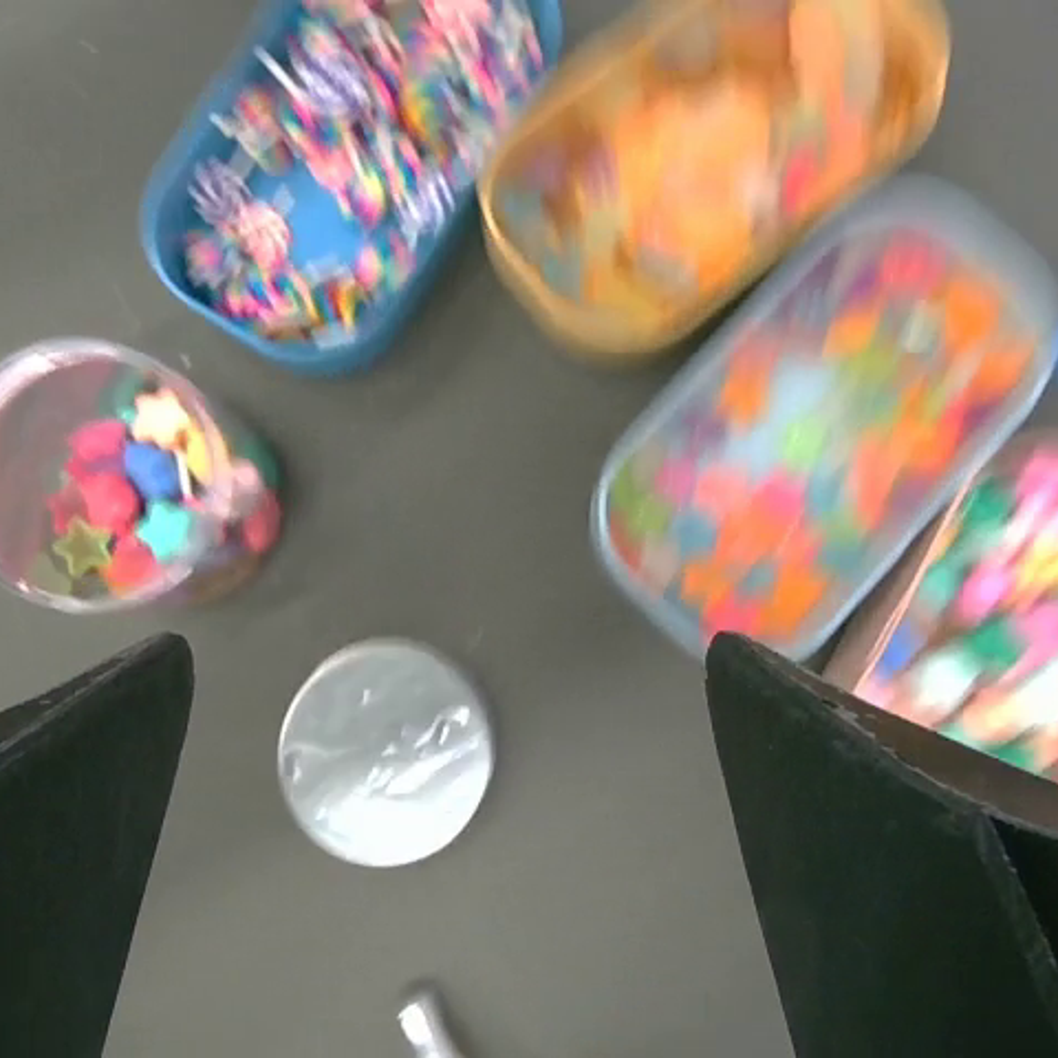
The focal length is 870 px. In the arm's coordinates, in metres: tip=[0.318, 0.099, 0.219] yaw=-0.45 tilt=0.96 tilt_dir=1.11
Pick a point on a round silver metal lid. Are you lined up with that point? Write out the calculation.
Round silver metal lid: pixel (384, 739)
Where the gripper would land if it went straight down: (445, 630)
Offset right in the picture ≈ -0.024 m
Offset up in the picture ≈ -0.045 m
Picture right, in the arm's axes = (cos(yaw), sin(yaw)) = (cos(-0.45), sin(-0.45)) = (0.900, -0.435)
Picture up, in the arm's axes = (-sin(yaw), cos(yaw)) = (0.435, 0.900)
Move = offset right * picture right + offset up * picture up = -0.024 * (0.900, -0.435) + (-0.045) * (0.435, 0.900) = (-0.041, -0.030) m
Goal = tip + move = (0.318, 0.099) + (-0.041, -0.030) = (0.277, 0.069) m
Length of the move = sqrt((-0.041)^2 + (-0.030)^2) = 0.051 m
Lined up (within 0.02 m)? 0.051 >= 0.02, so no
